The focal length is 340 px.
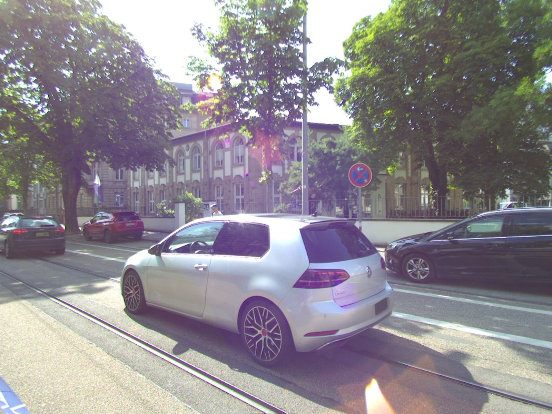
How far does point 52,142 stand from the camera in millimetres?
21526

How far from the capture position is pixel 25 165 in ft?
96.4

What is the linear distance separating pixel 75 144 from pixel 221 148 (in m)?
11.0

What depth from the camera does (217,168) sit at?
28309 millimetres

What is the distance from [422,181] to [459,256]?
26.4 metres

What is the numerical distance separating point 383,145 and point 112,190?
125 feet

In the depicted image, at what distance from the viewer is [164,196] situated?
1339 inches

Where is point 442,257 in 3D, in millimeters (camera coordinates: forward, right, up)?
(6879, 3251, -960)

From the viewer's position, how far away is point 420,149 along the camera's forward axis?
19.0 m

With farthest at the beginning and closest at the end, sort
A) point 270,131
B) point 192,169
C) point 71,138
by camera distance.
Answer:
point 192,169 → point 71,138 → point 270,131

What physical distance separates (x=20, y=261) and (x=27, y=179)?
24405 millimetres

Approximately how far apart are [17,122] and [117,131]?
19.6 ft

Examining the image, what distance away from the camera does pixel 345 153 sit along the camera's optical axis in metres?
20.1

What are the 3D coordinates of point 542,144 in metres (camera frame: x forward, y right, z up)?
(16.24, 12.19, 2.77)

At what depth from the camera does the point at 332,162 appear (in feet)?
66.9

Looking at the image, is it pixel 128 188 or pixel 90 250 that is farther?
pixel 128 188

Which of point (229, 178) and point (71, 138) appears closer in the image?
point (71, 138)

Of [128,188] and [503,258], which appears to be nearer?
[503,258]

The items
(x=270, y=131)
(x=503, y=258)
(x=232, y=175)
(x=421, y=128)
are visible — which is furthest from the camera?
(x=232, y=175)

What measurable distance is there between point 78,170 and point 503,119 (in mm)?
24332

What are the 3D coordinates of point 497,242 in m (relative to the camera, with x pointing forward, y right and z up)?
(6.37, 3.98, -0.61)

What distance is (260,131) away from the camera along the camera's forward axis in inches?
432

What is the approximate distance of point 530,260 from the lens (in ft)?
19.9
